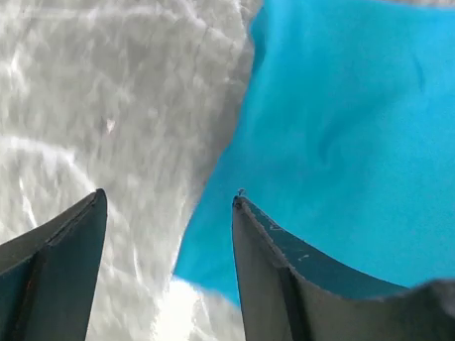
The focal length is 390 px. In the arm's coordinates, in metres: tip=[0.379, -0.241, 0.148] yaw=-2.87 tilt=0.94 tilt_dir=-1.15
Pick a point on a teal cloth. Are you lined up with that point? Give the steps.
Teal cloth: at (367, 145)
Where the gripper would land if lowered straight down: (208, 193)
Gap right in the image ≈ 0.095 m
Gap up in the image ≈ 0.031 m
Image right, in the arm's axes = (cos(yaw), sin(yaw)) = (cos(-2.87), sin(-2.87)) = (-0.963, -0.268)
Image up, in the arm's axes = (-sin(yaw), cos(yaw)) = (0.268, -0.963)
Move = gap right × image right + gap up × image up = 0.095 × (-0.963, -0.268) + 0.031 × (0.268, -0.963) = (-0.083, -0.055) m
Goal = tip + move = (0.379, -0.241) + (-0.083, -0.055) = (0.296, -0.296) m
Distance to move = √((-0.083)² + (-0.055)²) = 0.100 m
Lined up (within 0.02 m)? 0.100 ≥ 0.02, so no
